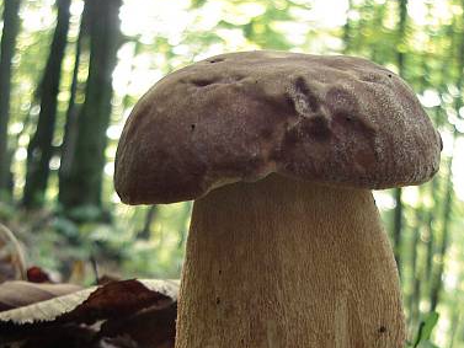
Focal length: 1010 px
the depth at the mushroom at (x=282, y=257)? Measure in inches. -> It's roughly 12.9 in from the lens.
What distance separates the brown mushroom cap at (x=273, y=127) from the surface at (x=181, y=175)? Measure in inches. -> About 1.2 in apart.
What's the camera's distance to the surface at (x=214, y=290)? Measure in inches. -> Looks like 13.1 in.
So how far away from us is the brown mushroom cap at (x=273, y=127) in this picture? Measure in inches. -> It's roughly 11.6 in from the lens.
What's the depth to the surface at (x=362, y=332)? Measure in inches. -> The depth is 13.1 in.
